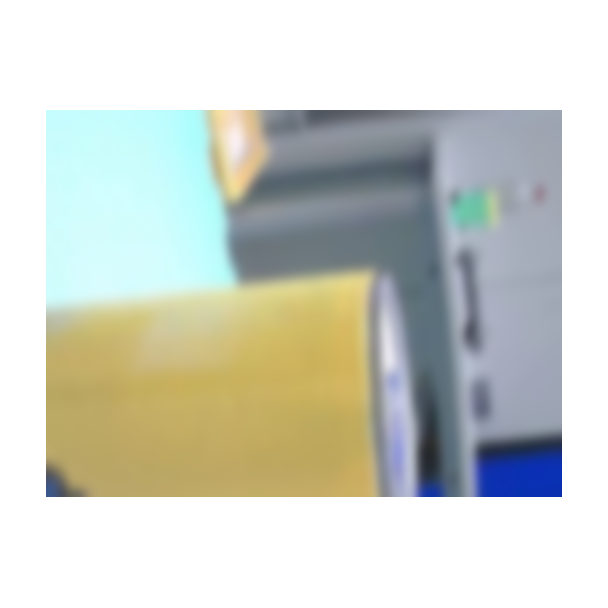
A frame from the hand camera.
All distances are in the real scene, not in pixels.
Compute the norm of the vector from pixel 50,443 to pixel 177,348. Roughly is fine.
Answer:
3 cm
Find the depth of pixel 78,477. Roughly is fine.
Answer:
15 cm
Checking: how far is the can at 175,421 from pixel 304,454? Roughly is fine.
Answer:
2 cm
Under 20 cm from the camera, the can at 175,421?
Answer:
yes
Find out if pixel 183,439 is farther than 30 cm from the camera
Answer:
no
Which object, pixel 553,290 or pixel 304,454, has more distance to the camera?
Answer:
pixel 553,290
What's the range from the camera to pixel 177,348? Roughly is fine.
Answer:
16 cm
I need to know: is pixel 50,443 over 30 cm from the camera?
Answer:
no
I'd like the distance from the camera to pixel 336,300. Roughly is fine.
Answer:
16 cm
